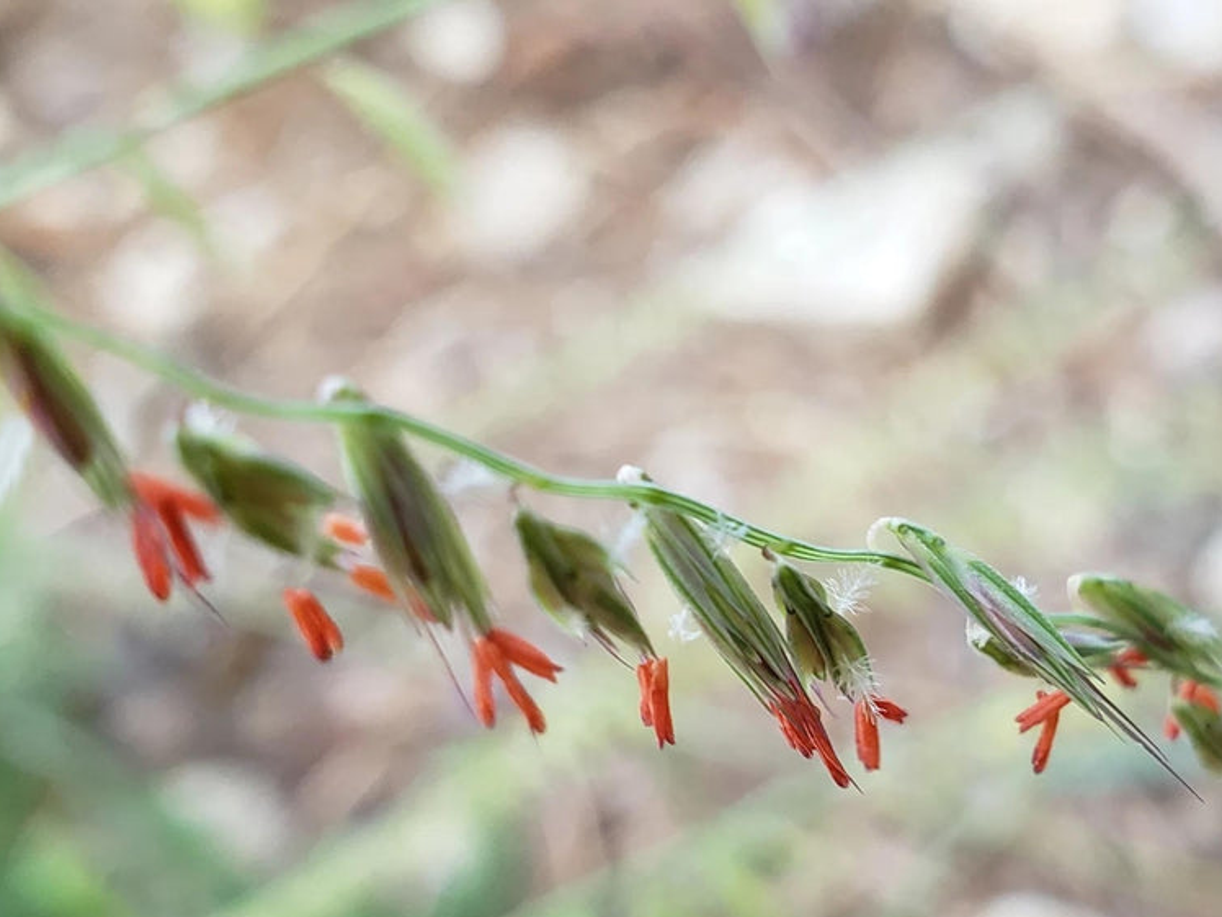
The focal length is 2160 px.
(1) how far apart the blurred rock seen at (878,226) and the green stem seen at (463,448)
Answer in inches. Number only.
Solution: 9.2
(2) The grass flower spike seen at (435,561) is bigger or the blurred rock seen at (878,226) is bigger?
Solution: blurred rock
